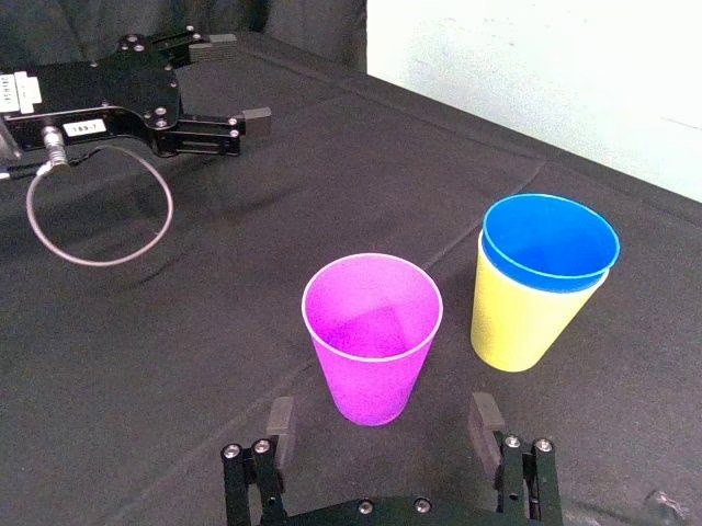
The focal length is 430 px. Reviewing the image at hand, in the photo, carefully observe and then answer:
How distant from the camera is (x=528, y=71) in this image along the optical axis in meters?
0.694

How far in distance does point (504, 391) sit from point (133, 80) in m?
0.296

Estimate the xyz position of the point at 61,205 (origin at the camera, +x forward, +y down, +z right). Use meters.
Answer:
(0.385, -0.058, -0.264)

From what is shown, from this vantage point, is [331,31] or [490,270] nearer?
[490,270]

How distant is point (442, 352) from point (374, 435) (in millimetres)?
70

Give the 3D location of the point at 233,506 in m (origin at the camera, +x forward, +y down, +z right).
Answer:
(0.134, 0.074, -0.038)

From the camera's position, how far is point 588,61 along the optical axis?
621 millimetres

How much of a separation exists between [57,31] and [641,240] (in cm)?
74.5

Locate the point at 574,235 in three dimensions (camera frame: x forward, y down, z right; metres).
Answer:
(0.232, -0.019, 0.118)

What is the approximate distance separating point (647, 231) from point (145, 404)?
0.391 metres

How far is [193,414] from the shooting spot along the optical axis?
0.803 ft

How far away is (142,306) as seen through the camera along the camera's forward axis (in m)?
0.302

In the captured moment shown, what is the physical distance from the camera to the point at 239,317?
29.4 cm

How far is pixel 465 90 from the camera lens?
799 mm

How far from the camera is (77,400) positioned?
251mm

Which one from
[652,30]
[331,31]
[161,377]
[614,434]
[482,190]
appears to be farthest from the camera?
[331,31]

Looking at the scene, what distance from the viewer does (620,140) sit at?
642 millimetres

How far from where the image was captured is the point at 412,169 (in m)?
0.420

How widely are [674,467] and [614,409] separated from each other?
0.119 feet

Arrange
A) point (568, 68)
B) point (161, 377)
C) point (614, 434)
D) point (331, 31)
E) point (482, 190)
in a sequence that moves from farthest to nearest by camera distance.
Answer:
point (331, 31) → point (568, 68) → point (482, 190) → point (161, 377) → point (614, 434)

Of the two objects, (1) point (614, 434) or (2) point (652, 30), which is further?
(2) point (652, 30)

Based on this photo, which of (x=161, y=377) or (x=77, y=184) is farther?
(x=77, y=184)

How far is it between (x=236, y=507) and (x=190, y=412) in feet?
0.412
